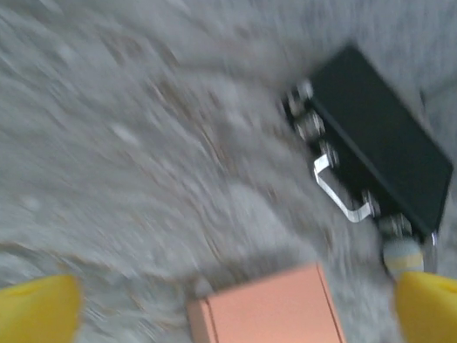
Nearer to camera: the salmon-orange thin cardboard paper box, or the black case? The salmon-orange thin cardboard paper box is closest.
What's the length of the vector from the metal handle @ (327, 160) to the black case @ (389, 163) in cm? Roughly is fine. approx 9 cm
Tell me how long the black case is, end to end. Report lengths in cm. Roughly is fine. I make the black case about 29 cm.
